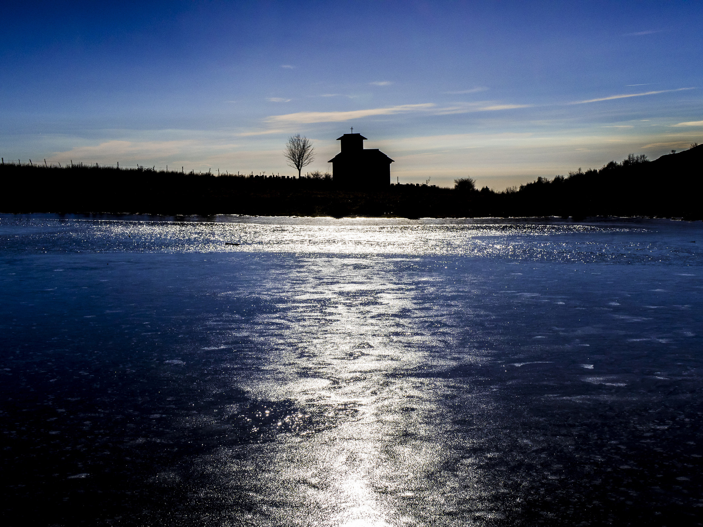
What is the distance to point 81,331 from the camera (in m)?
6.56

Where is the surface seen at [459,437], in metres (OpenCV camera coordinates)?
(0.69, 1.11, 3.72)

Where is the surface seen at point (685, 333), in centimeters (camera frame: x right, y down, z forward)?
(363, 76, 633)

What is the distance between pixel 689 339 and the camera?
20.0 ft

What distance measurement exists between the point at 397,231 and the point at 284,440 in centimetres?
1949

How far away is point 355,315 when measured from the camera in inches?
289

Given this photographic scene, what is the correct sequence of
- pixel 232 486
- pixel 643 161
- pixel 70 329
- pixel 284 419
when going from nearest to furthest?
pixel 232 486 → pixel 284 419 → pixel 70 329 → pixel 643 161

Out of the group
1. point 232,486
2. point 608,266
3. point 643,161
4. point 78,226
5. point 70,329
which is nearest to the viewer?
point 232,486

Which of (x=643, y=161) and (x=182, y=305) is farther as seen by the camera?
(x=643, y=161)

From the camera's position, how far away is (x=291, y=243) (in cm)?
1753

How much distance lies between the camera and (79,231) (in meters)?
21.7

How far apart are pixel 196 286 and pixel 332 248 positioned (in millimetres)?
6670

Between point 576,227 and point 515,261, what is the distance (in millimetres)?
12868

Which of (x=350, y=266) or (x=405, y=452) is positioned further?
(x=350, y=266)

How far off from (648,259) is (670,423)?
10196mm

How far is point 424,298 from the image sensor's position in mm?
8484

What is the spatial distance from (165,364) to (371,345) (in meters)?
2.00

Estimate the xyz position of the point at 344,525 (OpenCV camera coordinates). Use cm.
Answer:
(-3, 123, 274)

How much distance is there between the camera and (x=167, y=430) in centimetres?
387

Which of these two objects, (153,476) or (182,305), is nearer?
(153,476)

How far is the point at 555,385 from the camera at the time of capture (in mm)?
4702

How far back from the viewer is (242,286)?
9569 mm

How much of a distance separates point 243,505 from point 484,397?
2.19m
